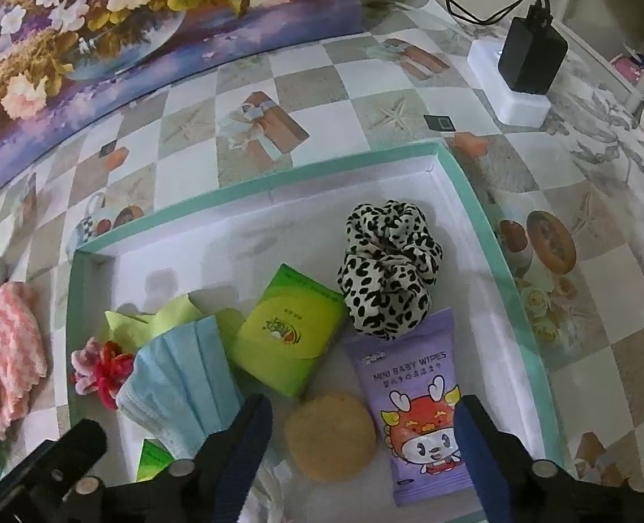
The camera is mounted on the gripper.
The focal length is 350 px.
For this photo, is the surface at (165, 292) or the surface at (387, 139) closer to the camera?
the surface at (165, 292)
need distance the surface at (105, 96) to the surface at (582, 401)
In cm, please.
58 centimeters
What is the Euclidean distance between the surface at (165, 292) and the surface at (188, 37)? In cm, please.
31 centimeters
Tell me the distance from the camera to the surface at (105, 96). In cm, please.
35 centimeters
